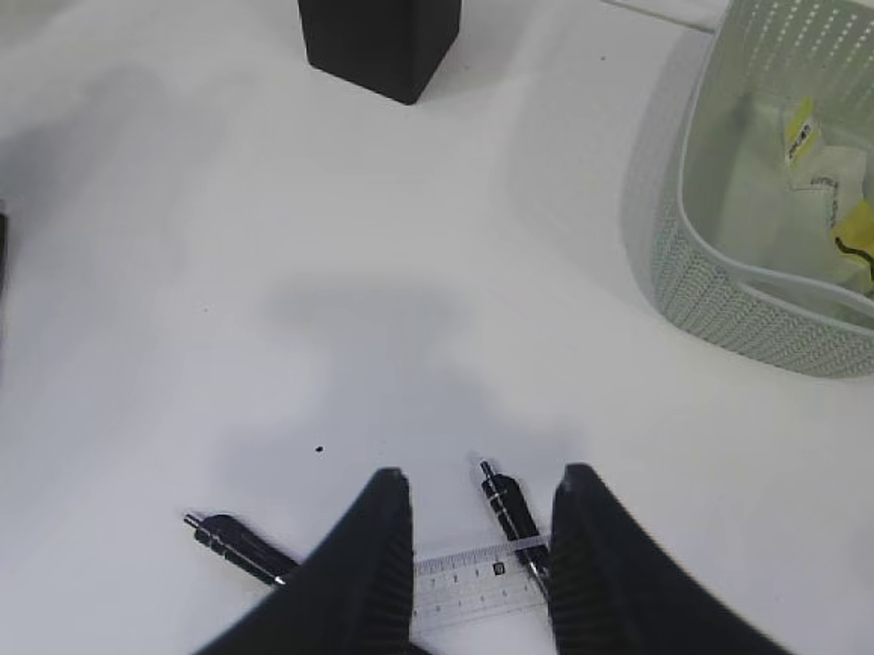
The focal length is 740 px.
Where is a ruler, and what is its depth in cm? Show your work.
Location: (474, 584)
Edges: (471, 549), (485, 617)
Apparent span = sqrt((485 - 471)^2 + (617 - 549)^2) = 69 px
Physical span ≈ 2.9 cm
Depth = focal length * physical span / apparent span = 740 * 2.9 / 69 = 31.1 cm
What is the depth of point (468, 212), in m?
0.428
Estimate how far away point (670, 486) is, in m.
0.365
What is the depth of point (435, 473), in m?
0.360
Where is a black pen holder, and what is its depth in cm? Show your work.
Location: (387, 46)
Edges: (308, 52), (446, 52)
Apparent span = 446 - 308 = 138 px
Physical span ≈ 8.3 cm
Depth = focal length * physical span / apparent span = 740 * 8.3 / 138 = 44.5 cm
